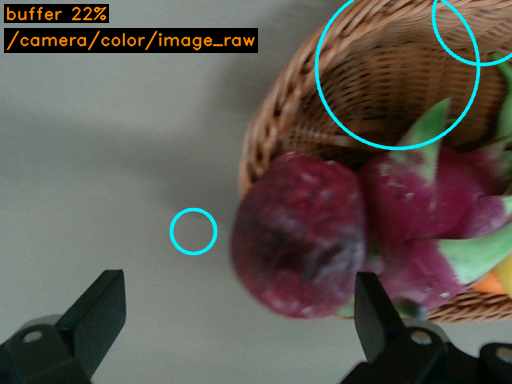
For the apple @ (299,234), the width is 0.066 meters.
